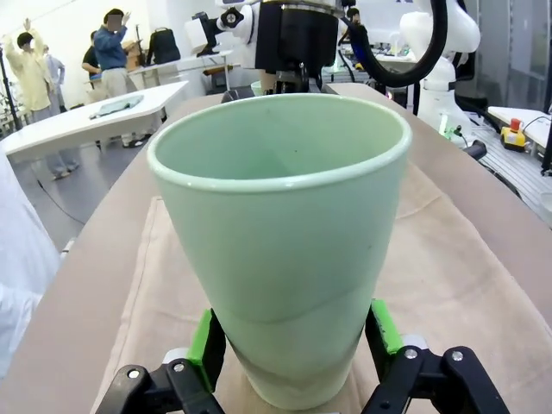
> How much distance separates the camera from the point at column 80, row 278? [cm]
28.4 cm.
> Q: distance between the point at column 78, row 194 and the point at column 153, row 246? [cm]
284.5 cm.
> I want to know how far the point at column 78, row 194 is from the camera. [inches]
101.2 in.
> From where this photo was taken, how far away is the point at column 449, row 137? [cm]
82.8 cm.
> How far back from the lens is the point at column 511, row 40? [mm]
2316 mm.
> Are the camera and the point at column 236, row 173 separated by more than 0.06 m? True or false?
True.
